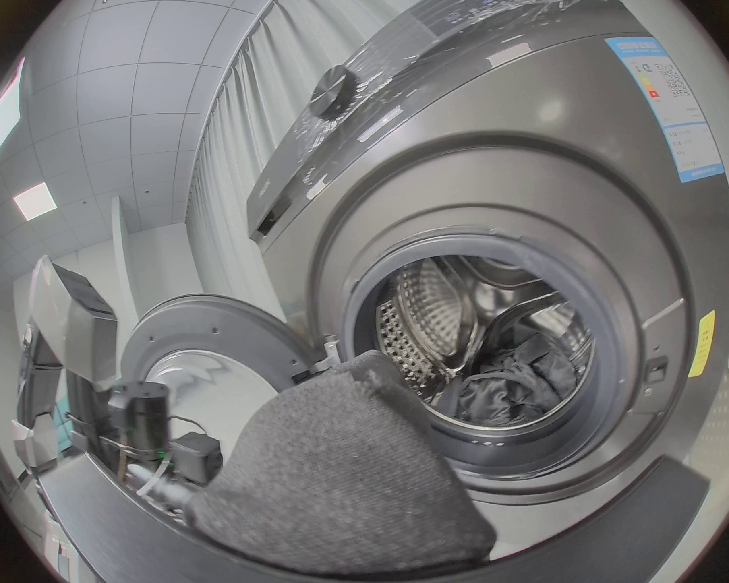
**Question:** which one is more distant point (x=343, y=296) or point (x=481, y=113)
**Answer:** point (x=343, y=296)

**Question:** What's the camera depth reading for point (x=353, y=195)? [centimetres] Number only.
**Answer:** 20.1

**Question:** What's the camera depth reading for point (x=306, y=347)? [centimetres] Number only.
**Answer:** 31.1

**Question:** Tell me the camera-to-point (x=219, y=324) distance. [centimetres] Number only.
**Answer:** 27.2

